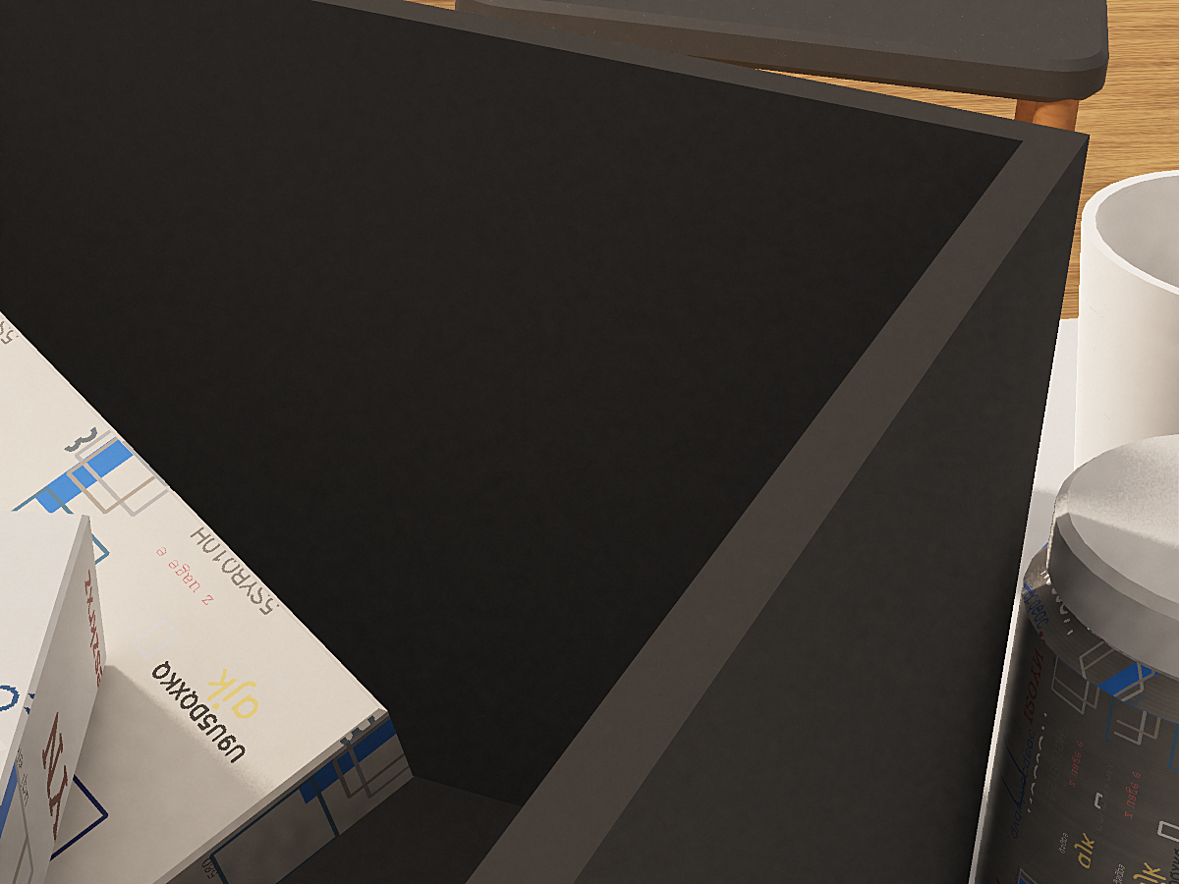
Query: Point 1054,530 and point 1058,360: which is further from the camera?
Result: point 1058,360
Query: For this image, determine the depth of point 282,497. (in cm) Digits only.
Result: 56.7
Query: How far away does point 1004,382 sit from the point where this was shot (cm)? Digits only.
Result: 45.6
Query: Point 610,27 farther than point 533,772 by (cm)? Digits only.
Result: 124.0
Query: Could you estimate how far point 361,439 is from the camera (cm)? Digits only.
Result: 55.4
